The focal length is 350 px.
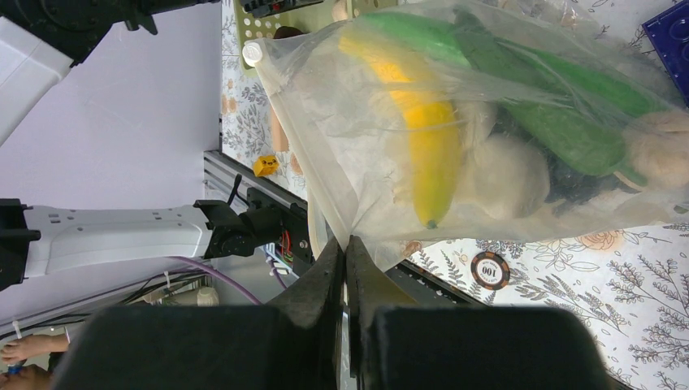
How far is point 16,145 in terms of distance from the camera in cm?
57.2

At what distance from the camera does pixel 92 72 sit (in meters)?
0.61

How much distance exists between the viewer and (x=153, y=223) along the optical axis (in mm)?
440

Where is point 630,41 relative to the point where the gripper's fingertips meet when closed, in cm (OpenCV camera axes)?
(20.2, -13.1, 9.9)

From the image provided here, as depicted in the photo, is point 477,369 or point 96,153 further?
point 96,153

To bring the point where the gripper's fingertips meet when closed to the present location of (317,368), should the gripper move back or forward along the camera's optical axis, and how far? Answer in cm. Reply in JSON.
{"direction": "back", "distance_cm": 9.4}

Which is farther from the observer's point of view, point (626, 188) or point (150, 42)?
point (150, 42)

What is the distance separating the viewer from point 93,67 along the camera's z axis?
23.84 inches

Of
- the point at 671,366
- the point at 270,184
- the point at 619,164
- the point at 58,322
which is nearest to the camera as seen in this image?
the point at 619,164

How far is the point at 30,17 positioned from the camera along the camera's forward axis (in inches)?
9.84

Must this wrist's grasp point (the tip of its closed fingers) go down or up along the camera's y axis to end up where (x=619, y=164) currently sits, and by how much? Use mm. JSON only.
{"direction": "up", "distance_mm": 41}

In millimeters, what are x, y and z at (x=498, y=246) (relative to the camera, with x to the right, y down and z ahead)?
(149, 47, 345)

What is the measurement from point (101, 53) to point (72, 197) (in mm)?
271

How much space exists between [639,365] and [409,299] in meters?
0.32

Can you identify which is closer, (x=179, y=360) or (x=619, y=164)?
(x=179, y=360)

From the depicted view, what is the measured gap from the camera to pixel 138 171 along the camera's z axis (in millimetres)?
720

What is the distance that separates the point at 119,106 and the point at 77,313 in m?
0.43

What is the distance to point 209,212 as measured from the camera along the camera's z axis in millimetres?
512

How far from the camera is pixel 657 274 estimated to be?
26.1 cm

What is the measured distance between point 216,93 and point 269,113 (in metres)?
0.26

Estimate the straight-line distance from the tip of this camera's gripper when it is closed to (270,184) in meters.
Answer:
0.51

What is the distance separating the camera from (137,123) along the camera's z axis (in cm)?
68.8

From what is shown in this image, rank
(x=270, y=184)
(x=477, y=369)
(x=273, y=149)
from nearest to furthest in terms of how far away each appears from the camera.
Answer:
(x=477, y=369), (x=273, y=149), (x=270, y=184)

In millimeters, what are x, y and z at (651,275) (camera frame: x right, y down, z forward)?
(231, 58, 264)

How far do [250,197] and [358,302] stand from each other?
611mm

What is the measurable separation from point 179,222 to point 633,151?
479 millimetres

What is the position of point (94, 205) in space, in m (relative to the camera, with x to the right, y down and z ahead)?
(-0.499, 0.012, 0.685)
